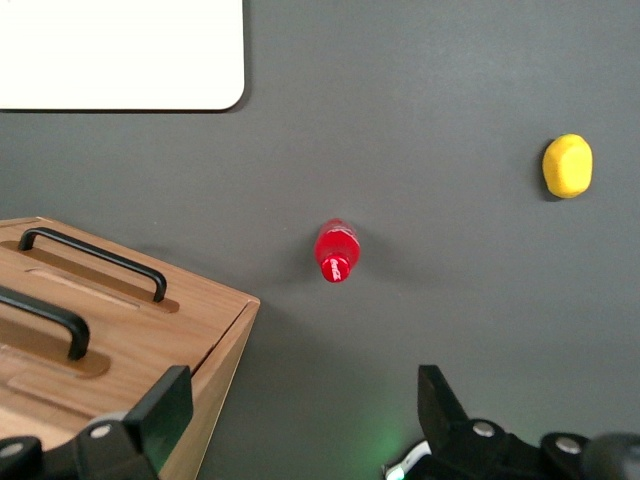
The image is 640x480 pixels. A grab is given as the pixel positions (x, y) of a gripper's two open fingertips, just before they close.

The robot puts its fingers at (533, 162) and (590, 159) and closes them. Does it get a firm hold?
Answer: Yes

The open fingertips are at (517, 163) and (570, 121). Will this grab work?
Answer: No

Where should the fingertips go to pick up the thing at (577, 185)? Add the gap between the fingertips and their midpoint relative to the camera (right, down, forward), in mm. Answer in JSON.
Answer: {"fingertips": [[530, 181], [592, 175]], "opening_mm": 83, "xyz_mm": [317, -83, 513]}

